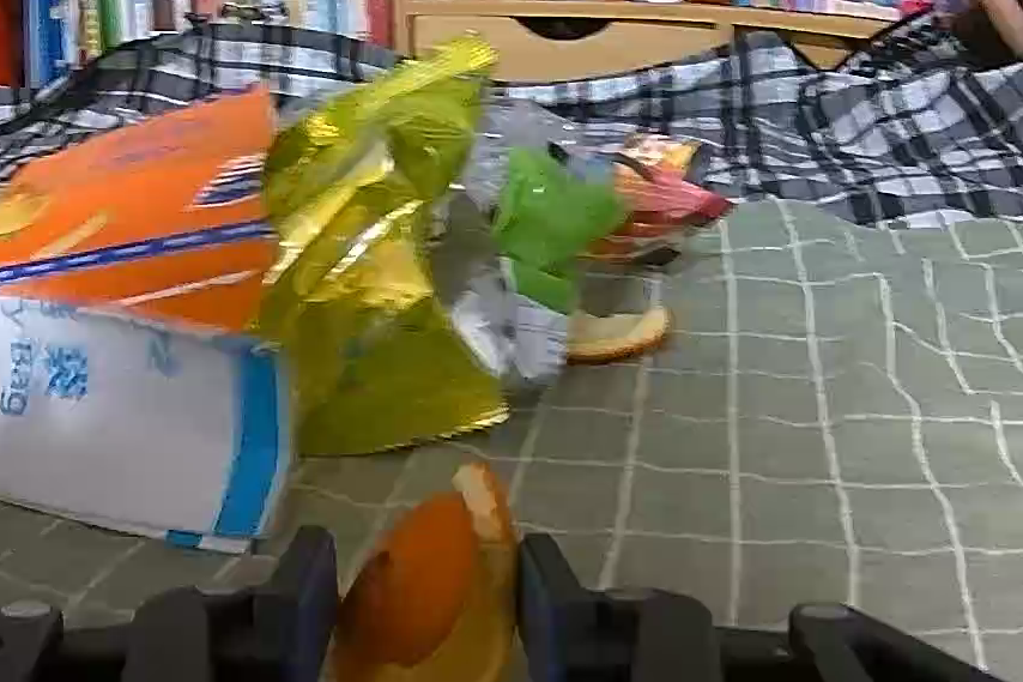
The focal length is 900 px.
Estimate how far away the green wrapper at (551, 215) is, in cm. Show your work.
Physical span ≈ 3.9 cm
Edges: (512, 285), (575, 173)
Span in pixels = √((575 - 512)² + (285 - 173)²) = 129 px
Depth = focal length × physical span / span in pixels = 900 × 3.9 / 129 = 27.2 cm
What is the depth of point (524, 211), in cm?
26.0
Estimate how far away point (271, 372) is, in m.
0.222
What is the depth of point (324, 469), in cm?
24.6
